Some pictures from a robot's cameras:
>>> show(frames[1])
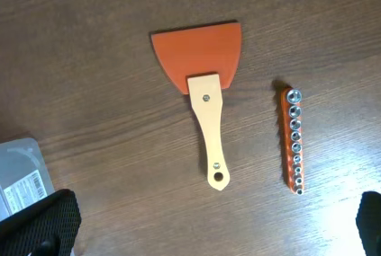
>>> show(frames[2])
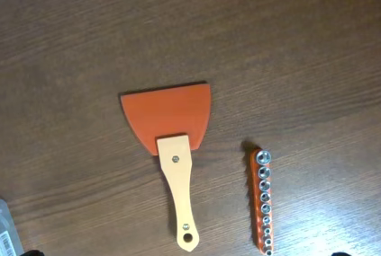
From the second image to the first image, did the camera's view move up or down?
down

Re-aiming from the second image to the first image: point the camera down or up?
down

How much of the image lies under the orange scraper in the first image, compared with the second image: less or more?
more

